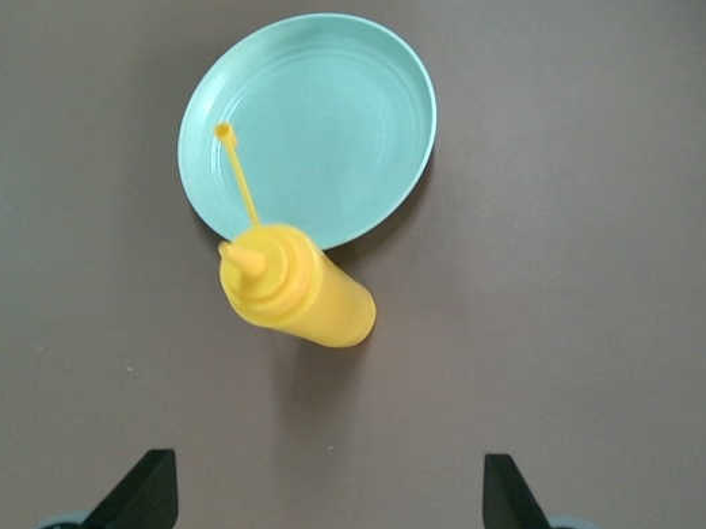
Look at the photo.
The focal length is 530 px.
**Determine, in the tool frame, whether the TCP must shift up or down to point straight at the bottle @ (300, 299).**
up

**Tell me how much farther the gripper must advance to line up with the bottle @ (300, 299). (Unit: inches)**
roughly 2.9in

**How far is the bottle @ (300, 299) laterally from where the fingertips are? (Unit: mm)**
19mm to the left

